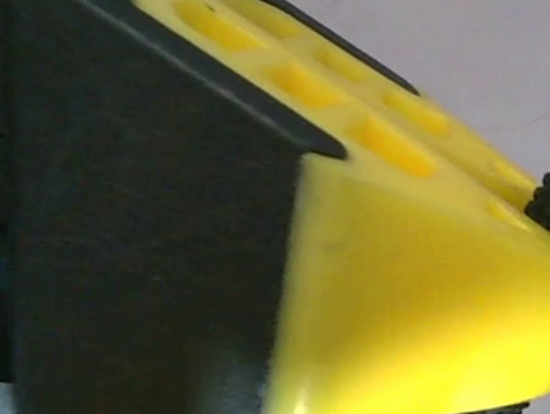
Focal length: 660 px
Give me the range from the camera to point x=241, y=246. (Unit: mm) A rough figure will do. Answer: 62 mm
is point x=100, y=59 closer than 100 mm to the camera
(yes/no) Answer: yes
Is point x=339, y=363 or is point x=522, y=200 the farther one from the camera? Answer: point x=522, y=200
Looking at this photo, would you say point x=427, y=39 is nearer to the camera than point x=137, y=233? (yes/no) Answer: no
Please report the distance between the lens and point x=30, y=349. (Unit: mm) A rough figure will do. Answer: 75 mm
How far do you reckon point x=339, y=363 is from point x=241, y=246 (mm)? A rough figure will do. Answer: 15 mm
